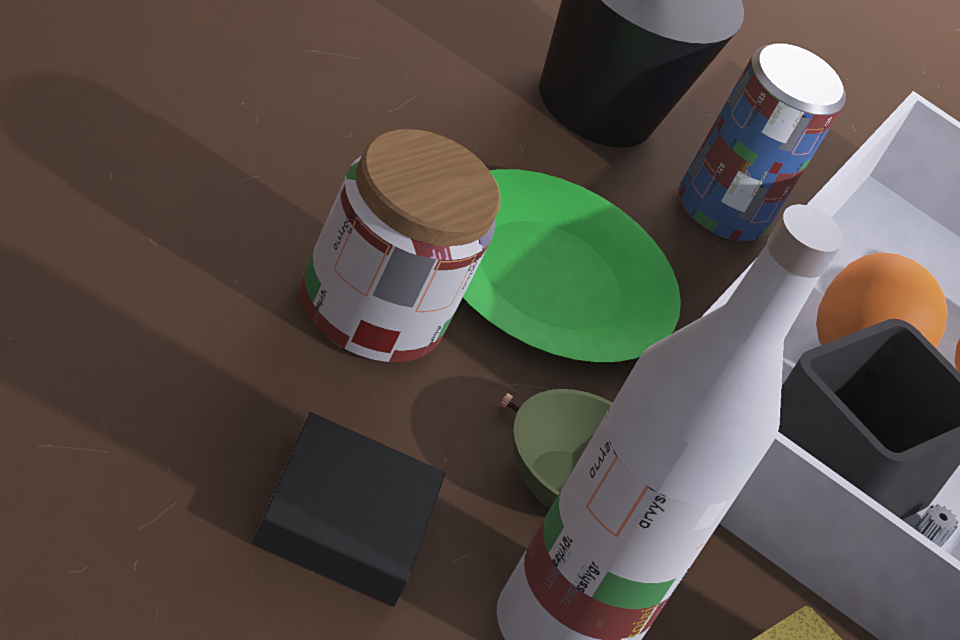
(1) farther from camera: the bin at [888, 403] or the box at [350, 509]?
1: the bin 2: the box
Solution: 1
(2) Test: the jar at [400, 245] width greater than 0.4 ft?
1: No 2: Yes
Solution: 1
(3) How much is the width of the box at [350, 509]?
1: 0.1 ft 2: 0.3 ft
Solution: 2
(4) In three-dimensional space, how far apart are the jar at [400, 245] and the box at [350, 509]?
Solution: 0.5 ft.
